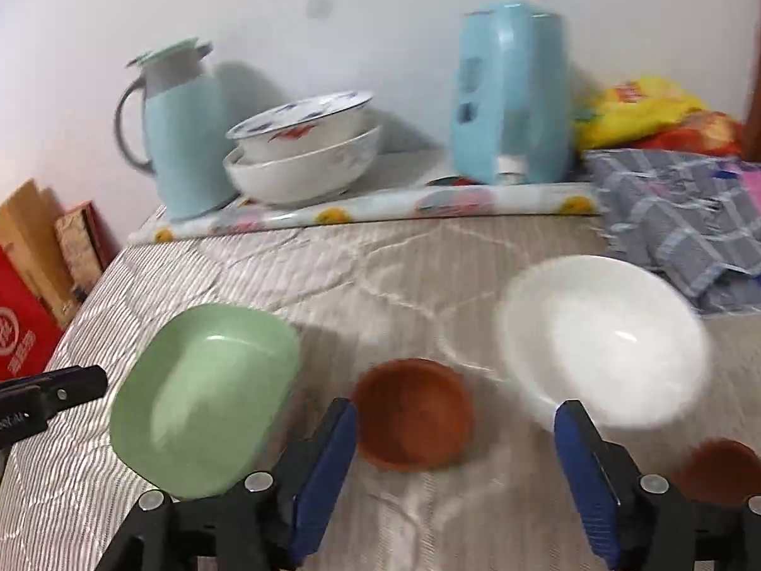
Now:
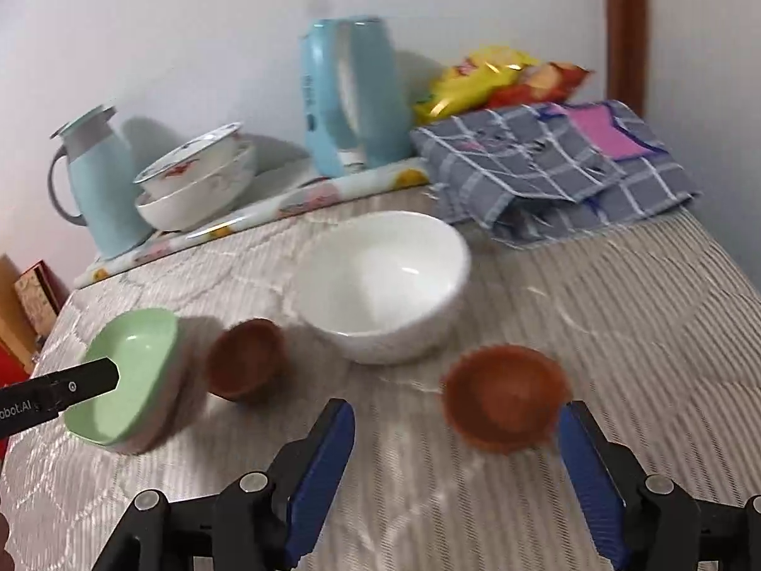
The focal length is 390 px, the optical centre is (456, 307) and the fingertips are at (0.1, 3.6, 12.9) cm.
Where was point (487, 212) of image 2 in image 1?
[695, 279]
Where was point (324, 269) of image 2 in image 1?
[531, 314]
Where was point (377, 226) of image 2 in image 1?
[589, 271]
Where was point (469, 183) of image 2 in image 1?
[672, 239]
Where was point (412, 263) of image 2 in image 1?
[628, 327]
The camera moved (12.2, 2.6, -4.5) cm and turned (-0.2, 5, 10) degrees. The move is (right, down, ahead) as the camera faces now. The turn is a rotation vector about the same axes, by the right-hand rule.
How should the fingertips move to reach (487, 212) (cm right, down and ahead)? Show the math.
In image 1: (695, 279)
Lens distortion: too large to triangulate
Estimated depth ~ 30.7 cm
Right of the camera = (x - centre x) * depth / focal length = (487 - 456) * 30.7 / 390 = 2.4 cm
Down from the camera = (y - centre y) * depth / focal length = (212 - 307) * 30.7 / 390 = -7.5 cm
Offset = (right, down, depth) - fingertips = (2.4, -7.5, 30.7) - (0.1, 3.6, 12.9) = (2.3, -11.1, 17.8) cm
Is that point where the fingertips would close? no
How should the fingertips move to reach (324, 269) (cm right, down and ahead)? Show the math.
In image 1: (531, 314)
Lens distortion: small
Corrected for the turn = (531, 314) rotated by (0.2, -5, -10) degrees = (496, 303)
Shift in x = 496 - 324 = 172 px
Pixels from centre = 496 - 456 = 40 px
Depth = (focal length * move right - pixels from centre * move ahead) / shift = (390 * 12.2 - 40 * (-4.5)) / 172 = (4758 - (-180)) / 172 = 4938 / 172 = 28.7 cm
Right of the camera ~ -10.2 cm
Down from the camera ~ -2.9 cm
Offset = (right, down, depth) - fingertips = (-10.2, -2.9, 28.7) - (0.1, 3.6, 12.9) = (-10.3, -6.5, 15.8) cm
Is that point where the fingertips would close? no
